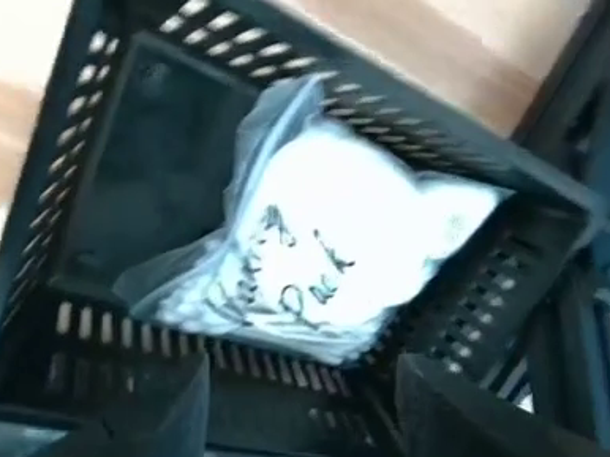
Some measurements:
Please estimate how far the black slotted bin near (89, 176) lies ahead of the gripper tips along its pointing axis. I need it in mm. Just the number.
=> 60
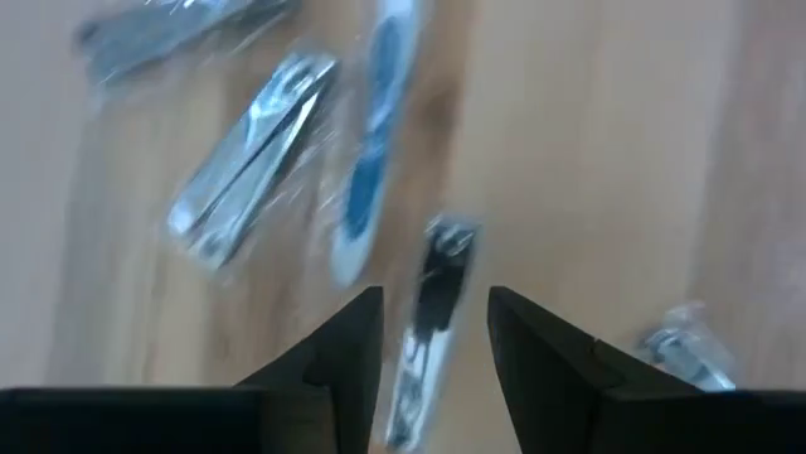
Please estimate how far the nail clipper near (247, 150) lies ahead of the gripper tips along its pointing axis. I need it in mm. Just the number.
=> 44
